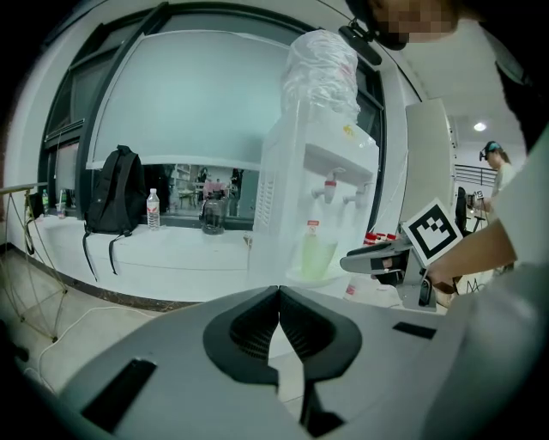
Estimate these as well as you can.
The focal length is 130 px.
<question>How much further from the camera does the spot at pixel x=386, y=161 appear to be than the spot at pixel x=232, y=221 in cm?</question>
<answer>25.4</answer>
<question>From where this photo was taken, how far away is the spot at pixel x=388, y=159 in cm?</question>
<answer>104.4</answer>
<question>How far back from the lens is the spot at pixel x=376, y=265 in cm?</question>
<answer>16.2</answer>
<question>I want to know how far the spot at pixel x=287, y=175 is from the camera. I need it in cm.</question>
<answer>23.6</answer>
